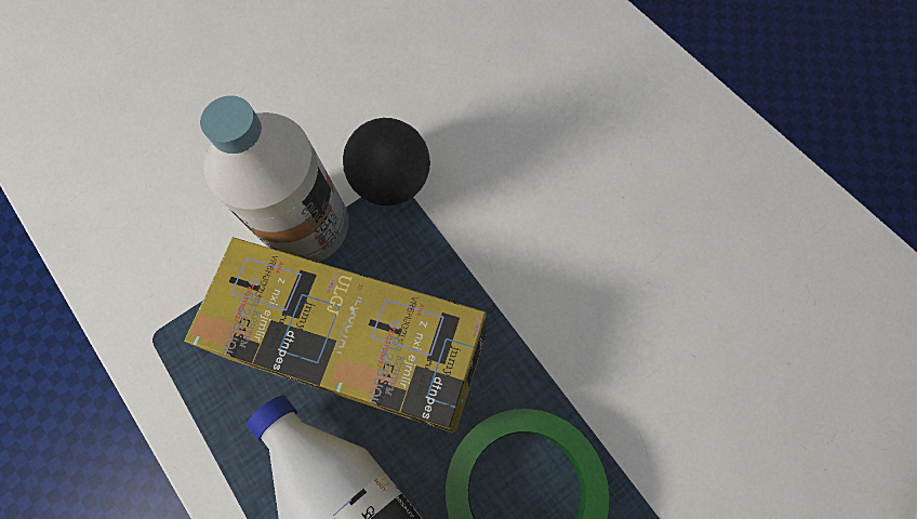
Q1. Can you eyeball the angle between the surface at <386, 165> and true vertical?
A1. About 55°.

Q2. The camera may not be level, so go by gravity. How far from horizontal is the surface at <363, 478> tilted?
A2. About 49°.

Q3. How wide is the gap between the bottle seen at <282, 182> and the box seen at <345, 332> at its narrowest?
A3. About 9 mm.

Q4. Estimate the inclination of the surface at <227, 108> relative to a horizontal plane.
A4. About 0°.

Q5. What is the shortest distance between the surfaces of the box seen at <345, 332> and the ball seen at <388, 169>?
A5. About 66 mm.

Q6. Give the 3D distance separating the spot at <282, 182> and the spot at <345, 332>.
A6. About 101 mm.

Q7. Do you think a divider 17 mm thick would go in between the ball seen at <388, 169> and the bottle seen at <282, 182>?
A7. Nope.

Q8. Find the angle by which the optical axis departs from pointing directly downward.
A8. About 19°.

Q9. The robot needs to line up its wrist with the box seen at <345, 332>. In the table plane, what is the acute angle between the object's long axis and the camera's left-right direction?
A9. About 18°.

